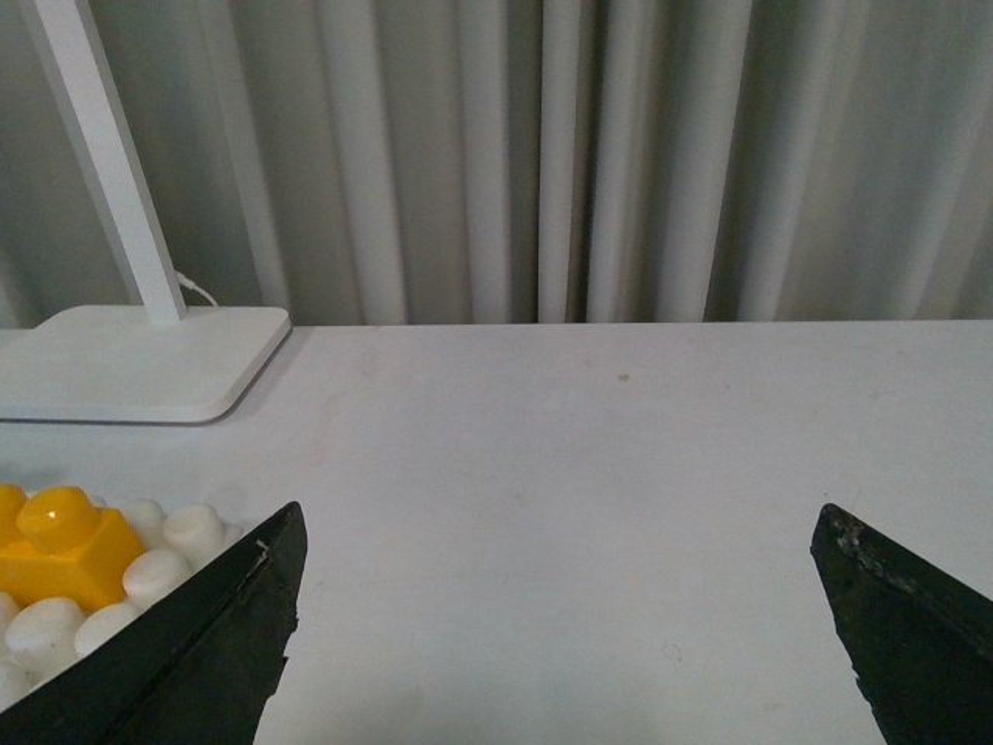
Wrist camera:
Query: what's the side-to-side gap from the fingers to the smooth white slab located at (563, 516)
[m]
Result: 0.028 meters right.
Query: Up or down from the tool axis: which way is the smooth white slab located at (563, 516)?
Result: Down.
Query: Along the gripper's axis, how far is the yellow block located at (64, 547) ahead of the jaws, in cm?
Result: 10.8 centimeters.
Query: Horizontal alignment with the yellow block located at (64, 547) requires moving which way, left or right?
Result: Left.
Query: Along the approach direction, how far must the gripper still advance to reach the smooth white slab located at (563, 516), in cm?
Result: 18.1 centimeters.
